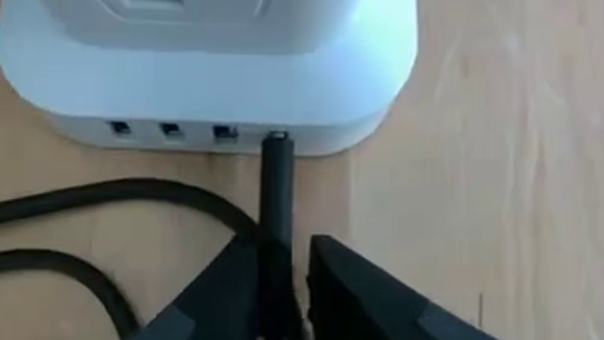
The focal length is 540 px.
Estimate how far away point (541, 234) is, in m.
0.114
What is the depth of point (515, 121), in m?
0.121
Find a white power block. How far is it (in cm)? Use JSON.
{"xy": [208, 27], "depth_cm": 9.0}
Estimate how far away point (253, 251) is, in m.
0.097
